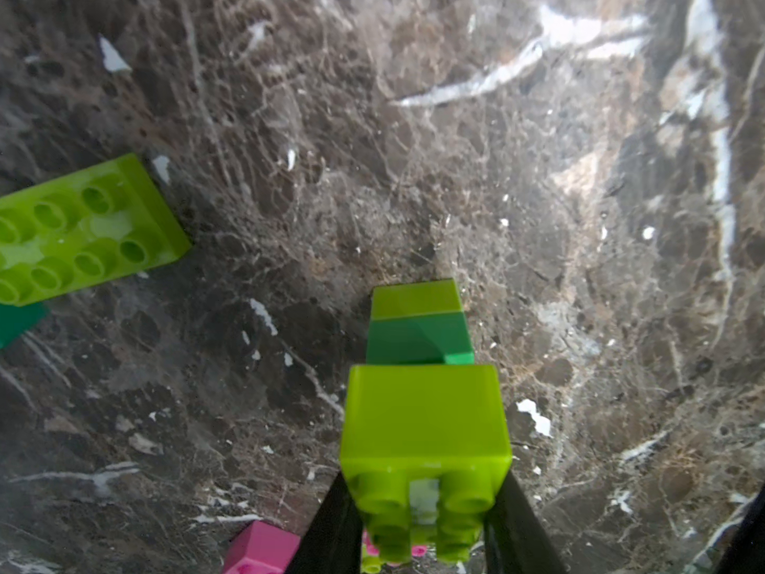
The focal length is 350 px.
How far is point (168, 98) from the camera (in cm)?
10.1
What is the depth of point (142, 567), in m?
0.234
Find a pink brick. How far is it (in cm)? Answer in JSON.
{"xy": [262, 550], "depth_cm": 20.2}
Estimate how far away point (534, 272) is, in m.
0.134
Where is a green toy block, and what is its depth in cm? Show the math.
Position in the image: (91, 227)
Endpoints: (43, 183), (79, 288)
Span in the image = sqrt((79 - 43)^2 + (288 - 183)^2) = 111 px
Real span: about 3.3 cm
Depth = focal length * real span / span in the image = 350 * 3.3 / 111 = 10.4 cm
